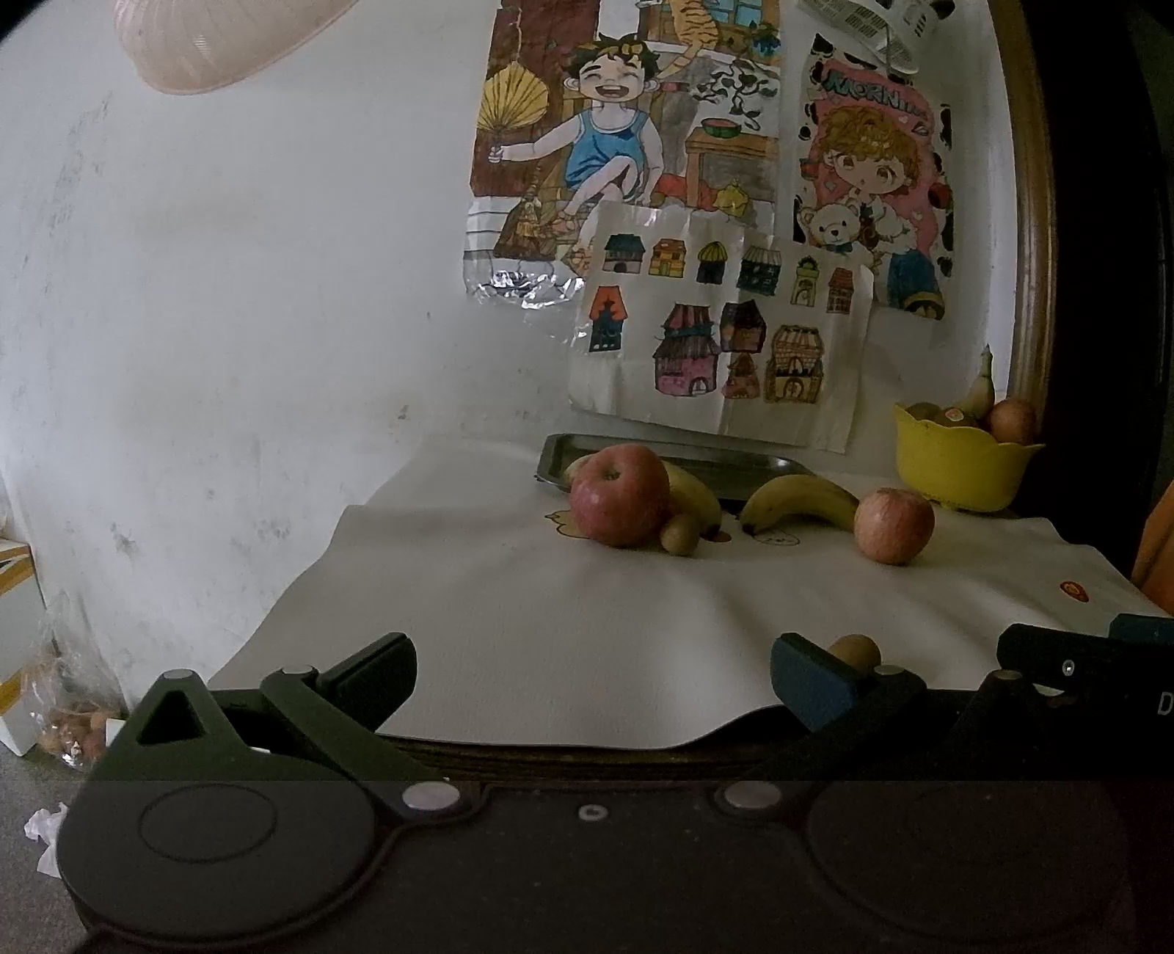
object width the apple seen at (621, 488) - 66 millimetres
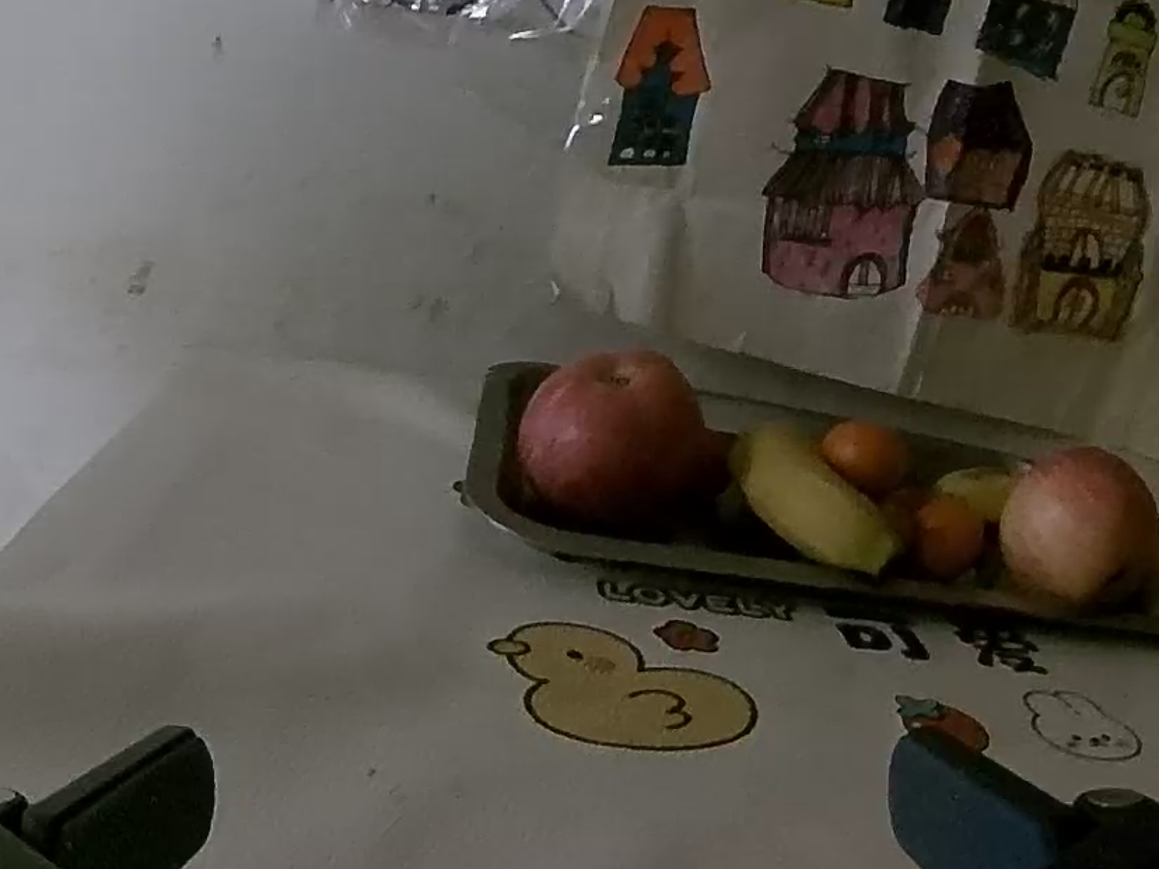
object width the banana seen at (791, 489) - 29 millimetres
